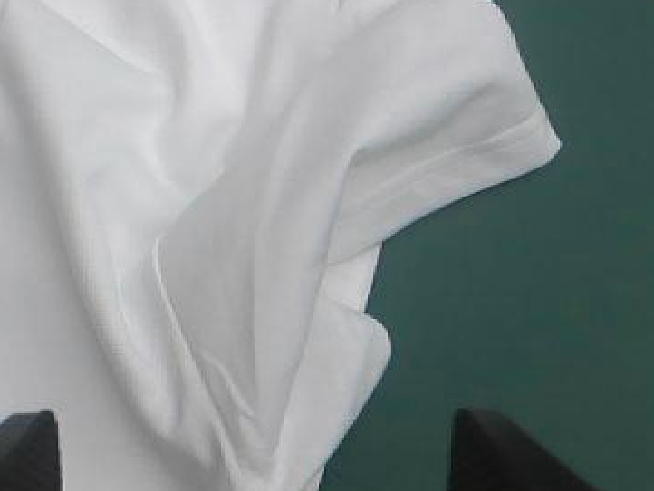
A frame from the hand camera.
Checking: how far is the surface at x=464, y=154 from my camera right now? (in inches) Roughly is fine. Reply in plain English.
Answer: Seen from the camera, the surface at x=464, y=154 lies at a depth of 13 inches.
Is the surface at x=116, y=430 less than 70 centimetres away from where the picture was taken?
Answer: yes
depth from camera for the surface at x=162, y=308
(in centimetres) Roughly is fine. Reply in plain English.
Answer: From the lens, the surface at x=162, y=308 is about 30 centimetres away.
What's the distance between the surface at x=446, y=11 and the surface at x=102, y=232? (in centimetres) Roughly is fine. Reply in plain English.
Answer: The direct distance between the surface at x=446, y=11 and the surface at x=102, y=232 works out to 14 centimetres.
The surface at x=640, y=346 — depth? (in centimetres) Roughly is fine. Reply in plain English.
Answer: Relative to the camera, the surface at x=640, y=346 sits at a depth of 33 centimetres.
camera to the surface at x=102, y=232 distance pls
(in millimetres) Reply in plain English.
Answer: The surface at x=102, y=232 has a depth from the camera of 298 millimetres.
